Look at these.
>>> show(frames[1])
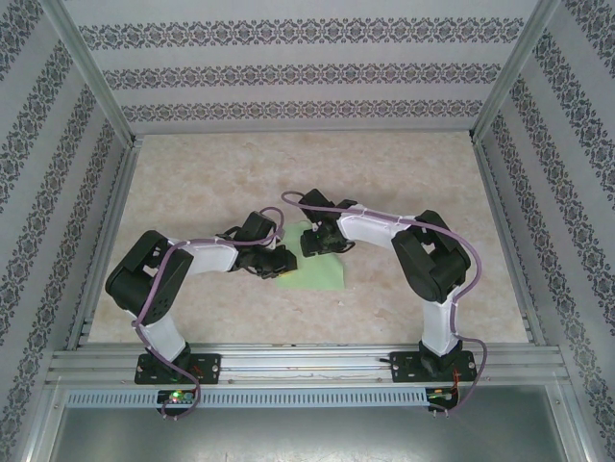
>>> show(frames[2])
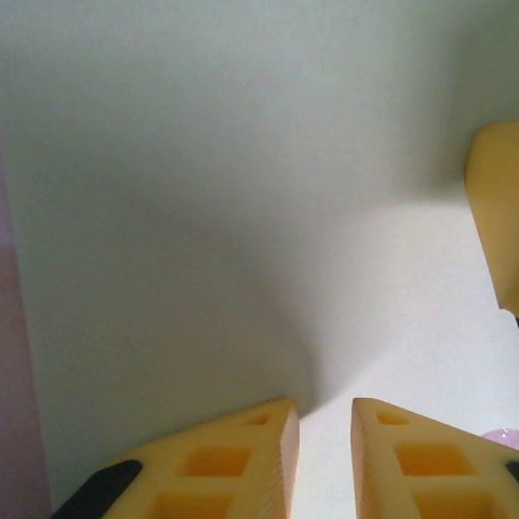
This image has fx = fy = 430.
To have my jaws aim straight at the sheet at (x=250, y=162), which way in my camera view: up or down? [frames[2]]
up

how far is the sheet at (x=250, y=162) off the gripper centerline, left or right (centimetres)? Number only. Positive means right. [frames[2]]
-1.2

